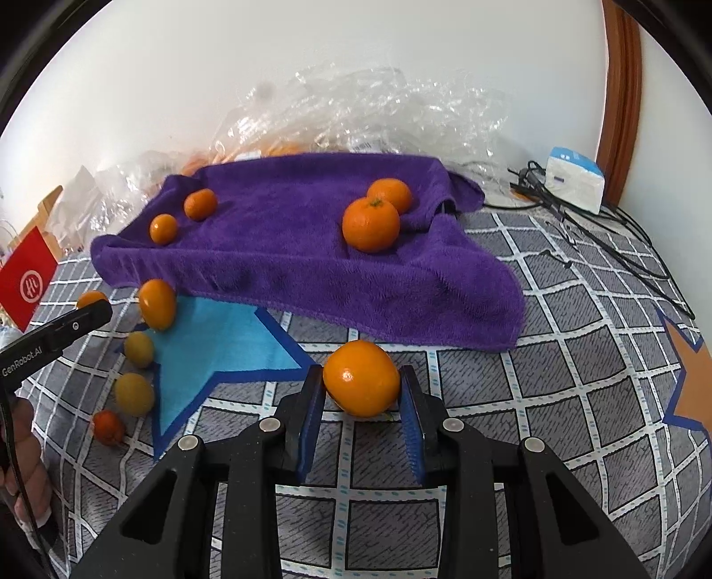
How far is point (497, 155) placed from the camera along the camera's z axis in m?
0.312

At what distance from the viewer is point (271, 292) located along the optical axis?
0.161 meters

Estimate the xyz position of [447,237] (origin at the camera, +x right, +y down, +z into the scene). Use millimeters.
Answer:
(52, -39, 156)

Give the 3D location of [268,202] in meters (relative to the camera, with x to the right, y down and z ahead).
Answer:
(-0.101, -0.109, 0.273)

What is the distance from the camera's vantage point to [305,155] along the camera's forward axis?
292 millimetres

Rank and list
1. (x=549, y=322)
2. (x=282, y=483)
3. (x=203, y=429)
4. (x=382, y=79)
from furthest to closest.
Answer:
1. (x=382, y=79)
2. (x=549, y=322)
3. (x=203, y=429)
4. (x=282, y=483)

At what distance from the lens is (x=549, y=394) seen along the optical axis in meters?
0.114

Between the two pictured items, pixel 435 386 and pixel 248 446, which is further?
pixel 435 386

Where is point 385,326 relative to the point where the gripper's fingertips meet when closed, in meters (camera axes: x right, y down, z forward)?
(0.012, -0.024, 0.017)

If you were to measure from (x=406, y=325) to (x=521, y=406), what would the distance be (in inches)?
2.96

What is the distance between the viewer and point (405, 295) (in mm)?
136

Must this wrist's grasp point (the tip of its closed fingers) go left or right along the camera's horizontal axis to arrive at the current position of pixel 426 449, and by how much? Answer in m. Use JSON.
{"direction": "right", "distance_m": 0.017}

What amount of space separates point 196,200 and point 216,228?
5.0cm

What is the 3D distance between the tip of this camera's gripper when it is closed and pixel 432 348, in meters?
0.042

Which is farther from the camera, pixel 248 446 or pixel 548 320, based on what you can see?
pixel 548 320

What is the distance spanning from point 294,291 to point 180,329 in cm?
9.3

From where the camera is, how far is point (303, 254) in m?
0.202

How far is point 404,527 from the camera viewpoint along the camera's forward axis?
8.2cm

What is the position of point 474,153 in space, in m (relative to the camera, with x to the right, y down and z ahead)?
(0.158, -0.209, 0.319)

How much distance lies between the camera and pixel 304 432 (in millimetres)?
74

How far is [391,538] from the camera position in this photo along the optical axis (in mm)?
79

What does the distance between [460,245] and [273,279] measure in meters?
0.111

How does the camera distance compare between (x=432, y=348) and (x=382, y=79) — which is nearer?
(x=432, y=348)

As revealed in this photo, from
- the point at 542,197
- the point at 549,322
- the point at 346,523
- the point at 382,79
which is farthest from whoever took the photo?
the point at 382,79

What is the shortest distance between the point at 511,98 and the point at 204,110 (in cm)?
54.8

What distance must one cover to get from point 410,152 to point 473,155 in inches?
3.90

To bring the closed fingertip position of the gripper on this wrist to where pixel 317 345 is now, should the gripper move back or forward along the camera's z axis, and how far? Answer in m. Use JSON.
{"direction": "forward", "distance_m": 0.022}
